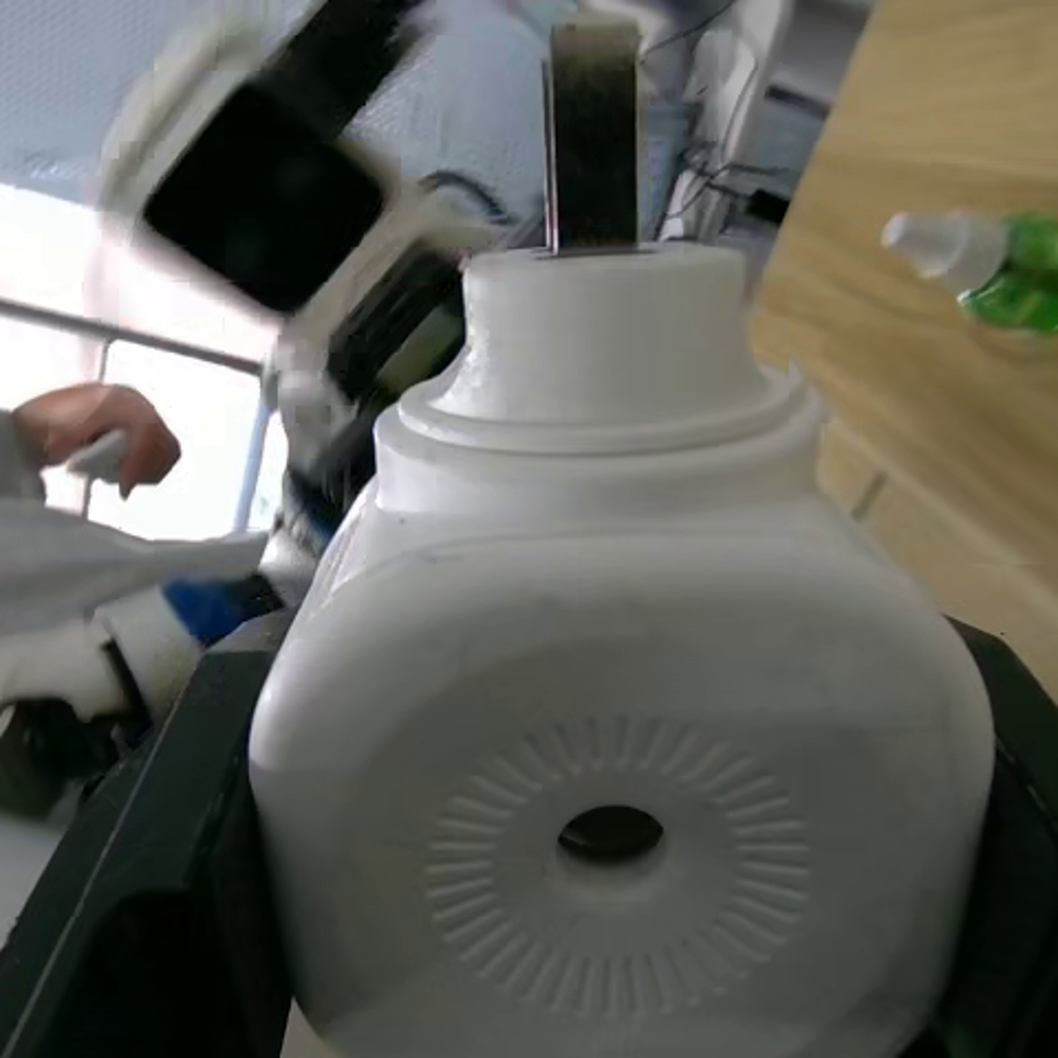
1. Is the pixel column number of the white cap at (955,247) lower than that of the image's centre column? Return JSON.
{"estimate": "no"}
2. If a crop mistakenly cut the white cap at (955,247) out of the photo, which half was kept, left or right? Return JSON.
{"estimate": "left"}
